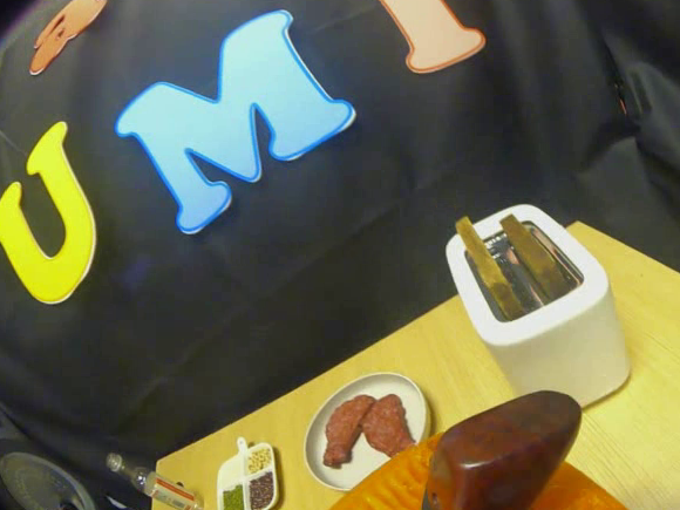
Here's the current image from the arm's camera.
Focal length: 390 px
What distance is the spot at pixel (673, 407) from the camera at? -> About 21.6 cm.
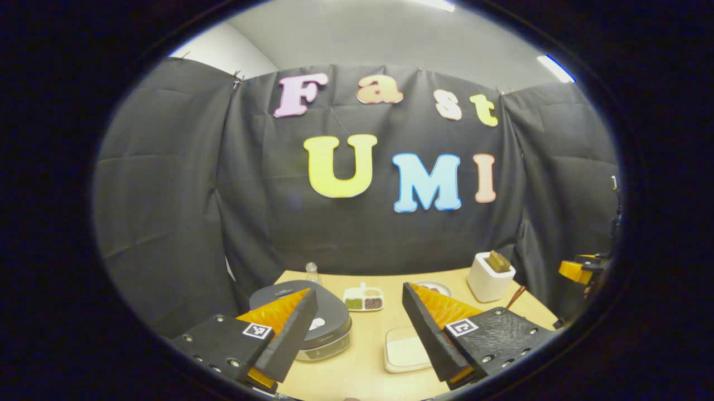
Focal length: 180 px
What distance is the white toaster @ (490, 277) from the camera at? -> About 50.1 cm.
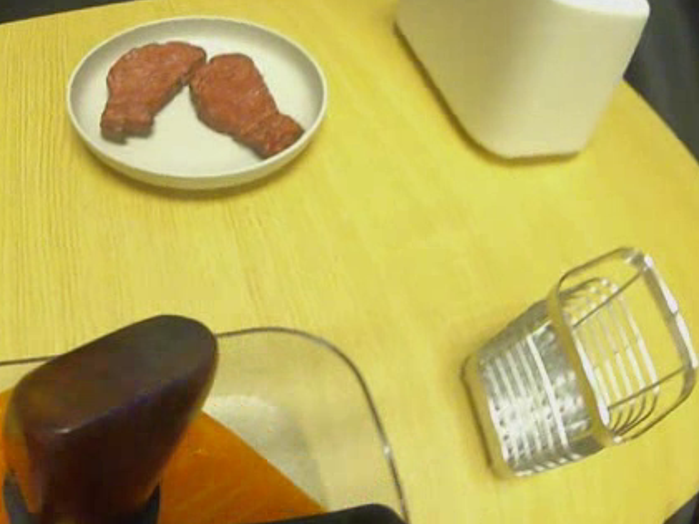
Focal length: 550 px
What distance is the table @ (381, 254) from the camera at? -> About 36.2 cm.
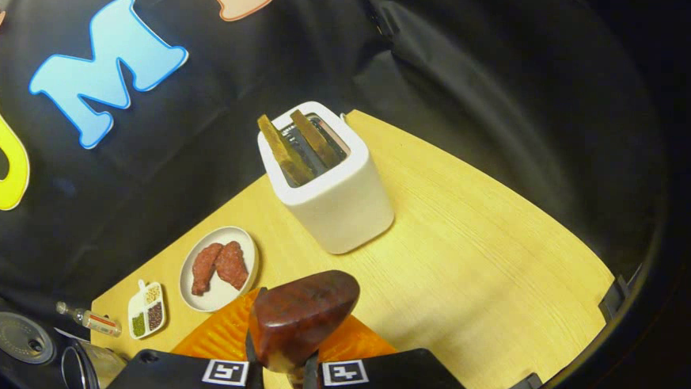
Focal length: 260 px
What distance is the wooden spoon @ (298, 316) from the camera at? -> About 6.6 cm.
